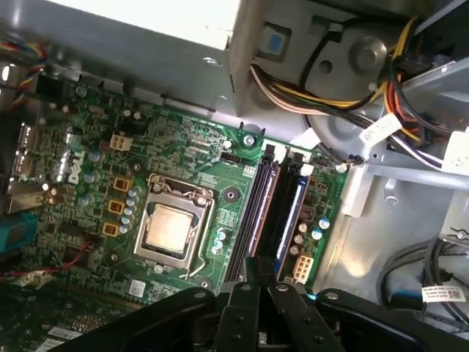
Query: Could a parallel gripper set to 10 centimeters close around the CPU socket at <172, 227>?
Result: Yes
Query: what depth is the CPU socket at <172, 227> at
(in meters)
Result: 0.221 meters
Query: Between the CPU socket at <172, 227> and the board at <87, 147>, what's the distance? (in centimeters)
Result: 9.1 centimeters
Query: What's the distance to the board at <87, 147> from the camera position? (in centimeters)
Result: 22.2 centimeters
